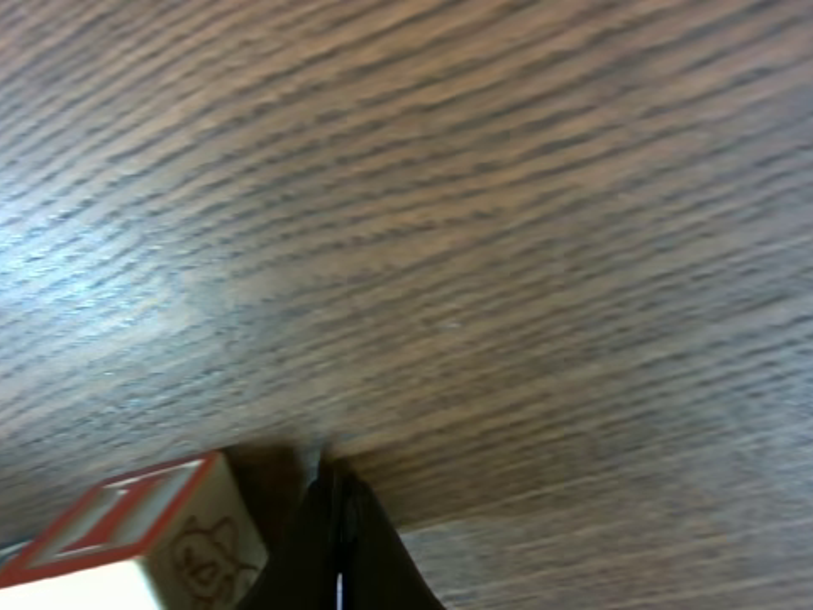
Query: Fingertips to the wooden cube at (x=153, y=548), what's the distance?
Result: 3.3 cm, roughly.
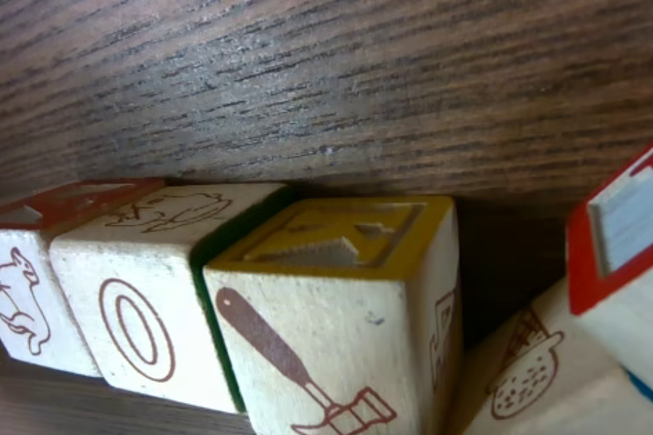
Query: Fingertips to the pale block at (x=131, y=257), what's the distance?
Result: 5.5 cm, roughly.
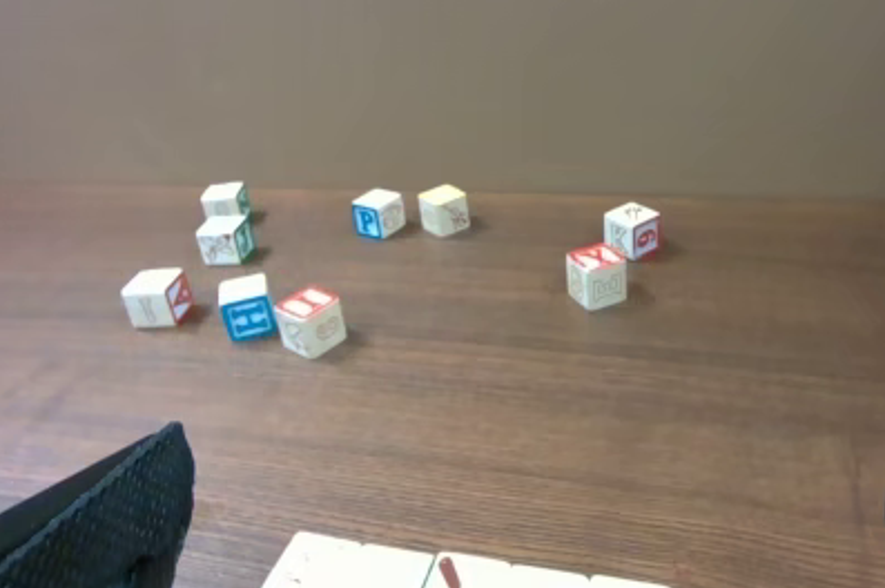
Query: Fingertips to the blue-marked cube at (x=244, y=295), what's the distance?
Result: 41.5 cm, roughly.
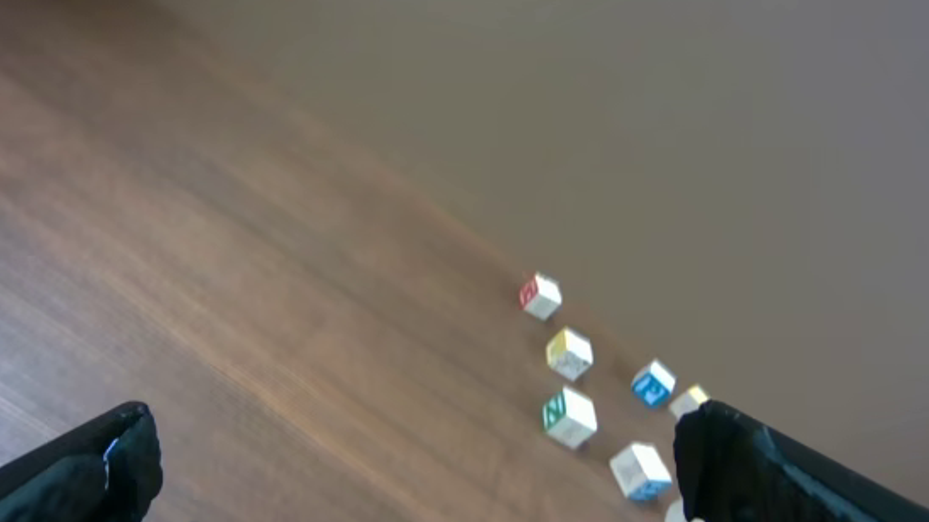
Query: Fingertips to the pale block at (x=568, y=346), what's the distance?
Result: 44.3 cm, roughly.
